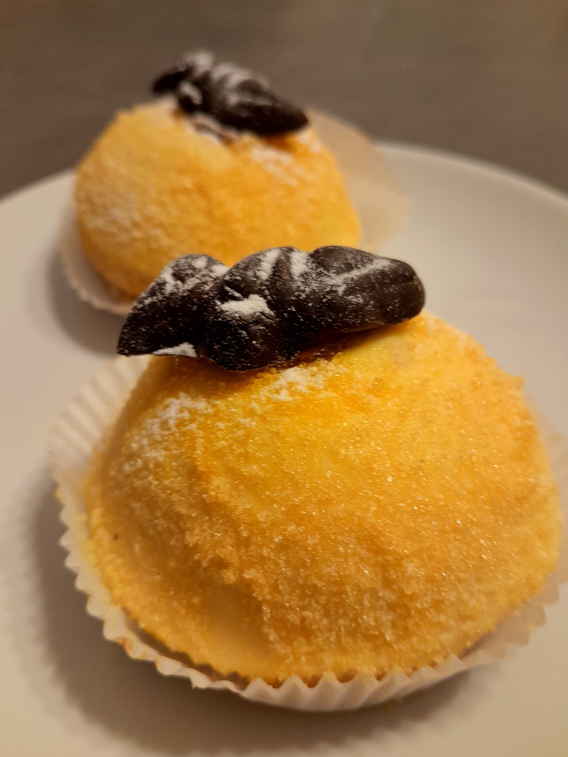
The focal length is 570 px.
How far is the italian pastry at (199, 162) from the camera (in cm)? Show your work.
Edges: (77, 228), (337, 165)
Actual size ≈ 6.9 cm
Size in the image = √((337 - 77)² + (228 - 165)²) = 268 px
Depth = focal length × actual size / size in the image = 570 × 6.9 / 268 = 14.7 cm
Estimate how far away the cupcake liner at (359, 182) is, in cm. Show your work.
Edges: (60, 256), (391, 168)
Actual size ≈ 9.4 cm
Size in the image = √((391 - 60)² + (256 - 168)²) = 342 px
Depth = focal length × actual size / size in the image = 570 × 9.4 / 342 = 15.7 cm
